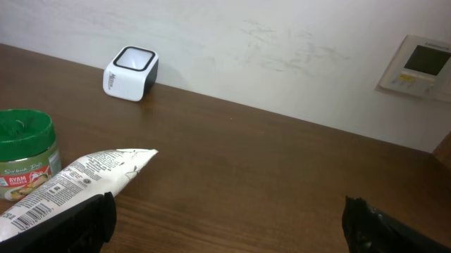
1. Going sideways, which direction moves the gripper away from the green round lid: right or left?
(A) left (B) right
B
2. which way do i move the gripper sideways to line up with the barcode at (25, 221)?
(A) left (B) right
A
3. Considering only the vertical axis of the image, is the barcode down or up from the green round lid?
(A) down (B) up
A
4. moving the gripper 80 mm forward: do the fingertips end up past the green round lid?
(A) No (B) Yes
A
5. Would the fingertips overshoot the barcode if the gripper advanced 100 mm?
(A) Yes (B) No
A
